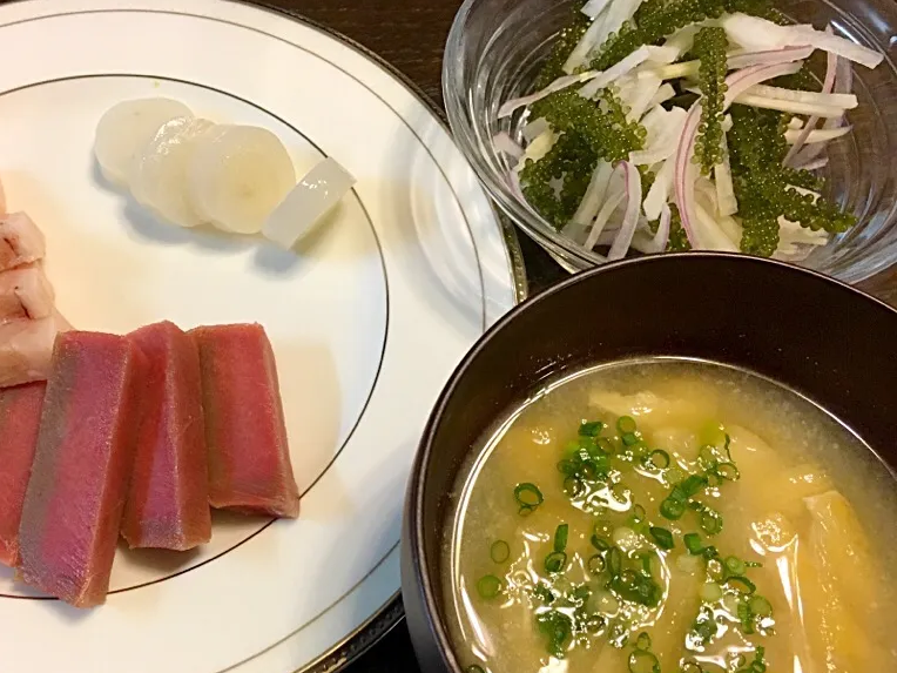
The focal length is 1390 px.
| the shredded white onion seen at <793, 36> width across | 0.2 inches |
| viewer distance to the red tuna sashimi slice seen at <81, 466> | 14.1 inches |
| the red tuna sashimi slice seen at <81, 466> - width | 1.0 inches |
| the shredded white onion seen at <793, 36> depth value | 15.1 inches |
